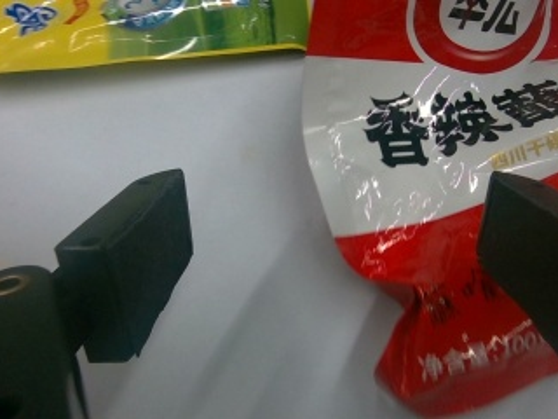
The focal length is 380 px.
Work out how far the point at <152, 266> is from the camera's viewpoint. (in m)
0.085
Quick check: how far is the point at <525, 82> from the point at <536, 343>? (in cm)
10.1
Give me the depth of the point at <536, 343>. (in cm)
8.8
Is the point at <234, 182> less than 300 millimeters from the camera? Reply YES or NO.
YES.
